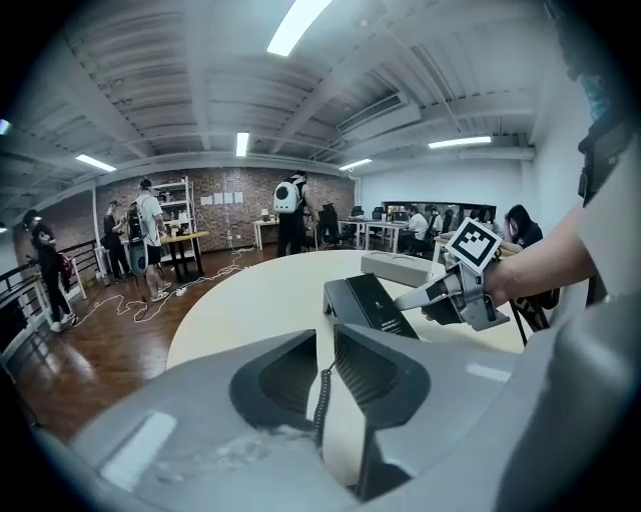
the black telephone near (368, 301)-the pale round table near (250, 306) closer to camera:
The black telephone.
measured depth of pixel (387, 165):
414 cm.
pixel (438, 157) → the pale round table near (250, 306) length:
473 cm.
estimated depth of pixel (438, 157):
291 cm.
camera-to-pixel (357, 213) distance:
477 cm.
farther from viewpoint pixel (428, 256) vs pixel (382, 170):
Pixel (382, 170).
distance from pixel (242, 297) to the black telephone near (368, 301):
35 cm.
